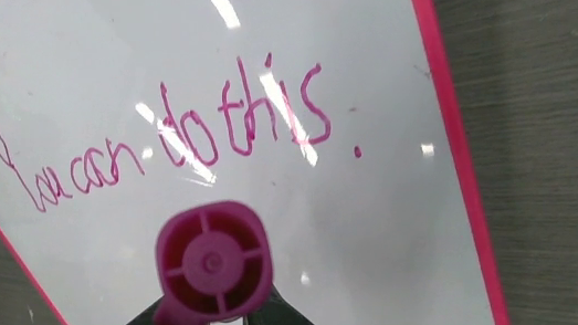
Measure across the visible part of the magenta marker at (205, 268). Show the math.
Physical span ≈ 1.9 cm
Opposite edges: (163, 291), (265, 236)
Span in pixels = √((265 - 163)² + (291 - 236)²) = 116 px
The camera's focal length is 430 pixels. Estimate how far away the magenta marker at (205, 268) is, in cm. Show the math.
Distance = focal length × physical span / span in pixels = 430 × 1.9 / 116 = 7.0 cm
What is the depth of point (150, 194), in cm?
25.1
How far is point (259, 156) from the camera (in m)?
0.20
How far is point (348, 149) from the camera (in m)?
0.18
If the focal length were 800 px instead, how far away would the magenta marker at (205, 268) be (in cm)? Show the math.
Distance = focal length × physical span / span in pixels = 800 × 1.9 / 116 = 13.1 cm
